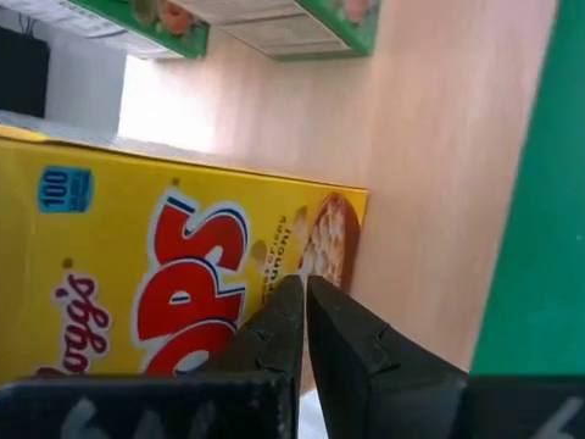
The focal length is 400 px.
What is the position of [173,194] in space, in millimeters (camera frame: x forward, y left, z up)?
(73, 22, 5)

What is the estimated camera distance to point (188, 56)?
17.7 centimetres

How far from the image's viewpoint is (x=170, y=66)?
7.63 inches

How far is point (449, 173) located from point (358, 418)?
0.296 ft

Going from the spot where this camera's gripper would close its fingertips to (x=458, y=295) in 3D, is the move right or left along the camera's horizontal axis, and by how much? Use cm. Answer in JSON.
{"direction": "right", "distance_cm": 4.9}

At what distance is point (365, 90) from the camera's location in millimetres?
143

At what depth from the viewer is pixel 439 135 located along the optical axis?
0.429 ft

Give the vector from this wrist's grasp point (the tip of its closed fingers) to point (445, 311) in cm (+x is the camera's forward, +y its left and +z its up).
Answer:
(2.0, -4.6, -1.0)

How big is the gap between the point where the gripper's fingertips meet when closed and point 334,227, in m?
0.026

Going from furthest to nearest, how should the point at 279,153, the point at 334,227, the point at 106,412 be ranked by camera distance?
the point at 279,153 → the point at 334,227 → the point at 106,412

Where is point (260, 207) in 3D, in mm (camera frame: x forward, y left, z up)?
(93, 8, 3)

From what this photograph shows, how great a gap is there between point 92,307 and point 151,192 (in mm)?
22

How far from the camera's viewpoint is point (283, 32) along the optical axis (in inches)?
4.81

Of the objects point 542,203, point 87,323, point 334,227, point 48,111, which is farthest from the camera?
point 48,111

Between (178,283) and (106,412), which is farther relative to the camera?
(178,283)

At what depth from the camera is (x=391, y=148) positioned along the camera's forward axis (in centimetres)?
13.9

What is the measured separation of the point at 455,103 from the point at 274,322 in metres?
0.095

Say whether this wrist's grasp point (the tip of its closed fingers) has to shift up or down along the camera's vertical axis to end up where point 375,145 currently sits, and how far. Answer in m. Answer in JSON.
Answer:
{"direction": "up", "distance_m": 0.046}

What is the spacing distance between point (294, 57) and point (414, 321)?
10.5 cm

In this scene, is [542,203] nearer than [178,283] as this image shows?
No

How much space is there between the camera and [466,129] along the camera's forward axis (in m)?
0.127

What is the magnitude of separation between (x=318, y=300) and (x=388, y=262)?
0.059m

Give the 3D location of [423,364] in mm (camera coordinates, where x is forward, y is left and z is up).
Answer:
(62, -20, -22)

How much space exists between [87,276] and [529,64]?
0.129 metres

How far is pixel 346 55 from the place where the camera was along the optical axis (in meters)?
0.141

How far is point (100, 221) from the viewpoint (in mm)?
62

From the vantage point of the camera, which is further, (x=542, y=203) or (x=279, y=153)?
(x=542, y=203)
